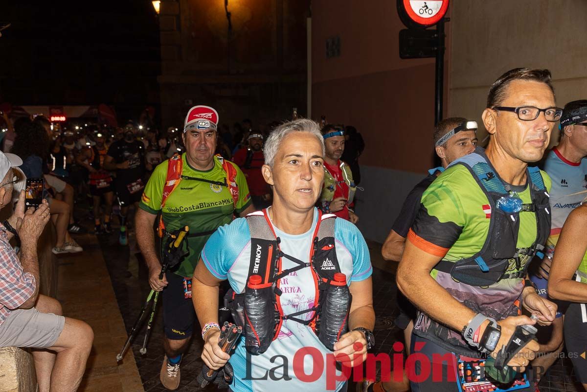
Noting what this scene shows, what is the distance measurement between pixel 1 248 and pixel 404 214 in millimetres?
2661

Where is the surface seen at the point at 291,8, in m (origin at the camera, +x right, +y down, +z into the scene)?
(-0.10, -8.23, 23.12)

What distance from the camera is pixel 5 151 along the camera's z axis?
8750mm

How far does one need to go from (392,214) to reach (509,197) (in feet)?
25.4

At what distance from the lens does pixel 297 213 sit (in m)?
2.61

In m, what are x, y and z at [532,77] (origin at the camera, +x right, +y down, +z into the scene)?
(1.20, -0.59, 2.63)

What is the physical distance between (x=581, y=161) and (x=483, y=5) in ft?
13.9

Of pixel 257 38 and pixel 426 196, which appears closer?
pixel 426 196

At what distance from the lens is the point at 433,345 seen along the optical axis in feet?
8.98

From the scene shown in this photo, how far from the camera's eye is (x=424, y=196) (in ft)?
8.50

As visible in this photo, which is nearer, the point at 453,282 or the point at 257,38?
the point at 453,282

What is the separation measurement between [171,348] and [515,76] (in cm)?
364

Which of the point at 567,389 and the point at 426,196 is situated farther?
the point at 567,389

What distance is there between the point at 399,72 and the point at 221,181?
618cm

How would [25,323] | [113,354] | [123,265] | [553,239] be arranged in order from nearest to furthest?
[25,323], [553,239], [113,354], [123,265]

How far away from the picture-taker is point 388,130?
10.5 m

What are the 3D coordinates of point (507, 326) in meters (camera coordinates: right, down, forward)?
(0.92, 0.56, 2.25)

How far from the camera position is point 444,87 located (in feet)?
29.5

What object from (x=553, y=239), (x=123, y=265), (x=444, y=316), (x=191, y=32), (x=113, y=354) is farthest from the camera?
(x=191, y=32)

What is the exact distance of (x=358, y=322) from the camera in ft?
8.66

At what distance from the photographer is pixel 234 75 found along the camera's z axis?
919 inches

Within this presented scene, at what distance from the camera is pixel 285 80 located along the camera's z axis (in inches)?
924

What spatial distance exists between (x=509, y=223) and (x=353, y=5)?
987 cm
